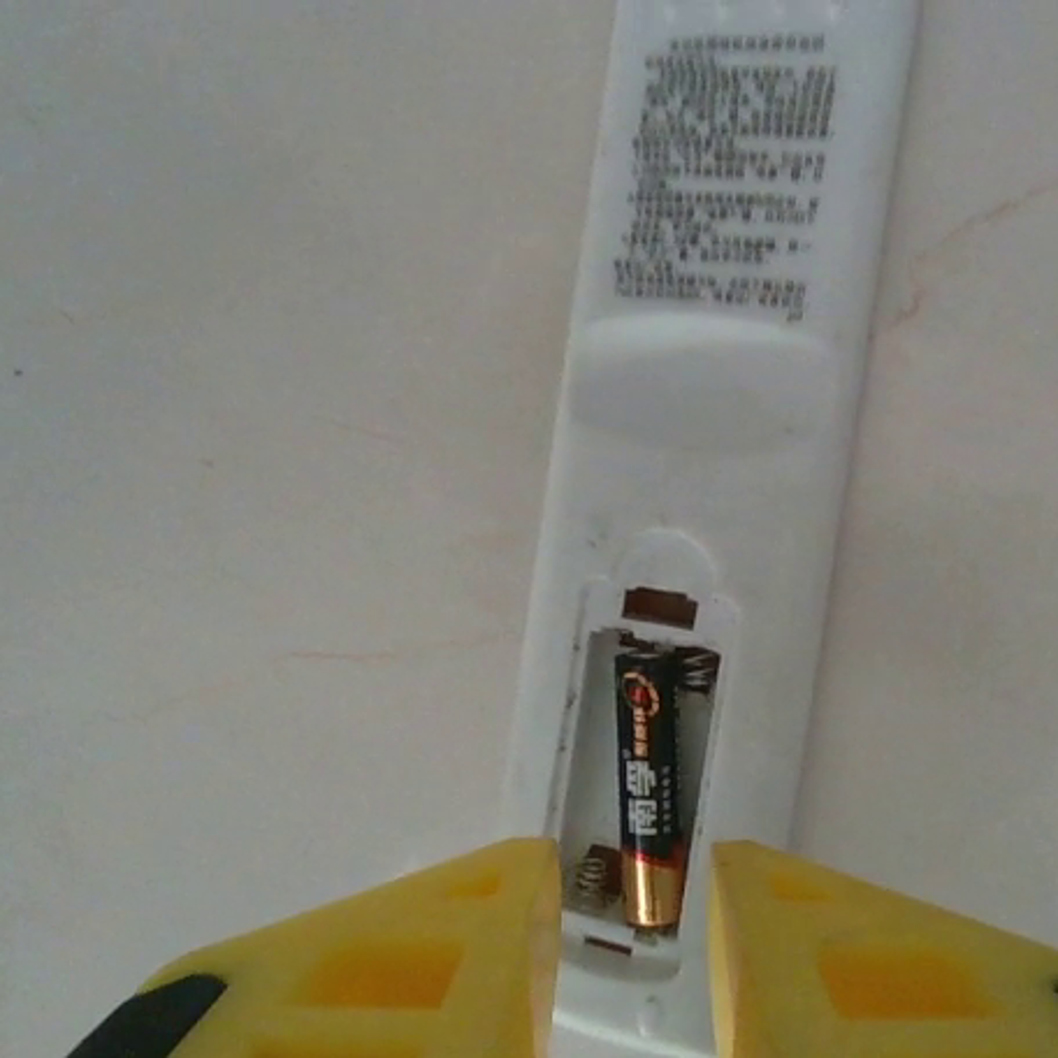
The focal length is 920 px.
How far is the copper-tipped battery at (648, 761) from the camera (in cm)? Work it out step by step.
Real span ≈ 4.4 cm
Opposite edges: (646, 650), (653, 928)
Span in pixels = √((653 - 646)² + (928 - 650)²) = 278 px
Depth = focal length × real span / span in pixels = 920 × 4.4 / 278 = 14.6 cm
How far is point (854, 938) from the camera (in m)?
0.07
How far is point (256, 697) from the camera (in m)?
0.19
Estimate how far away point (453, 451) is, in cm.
17.6
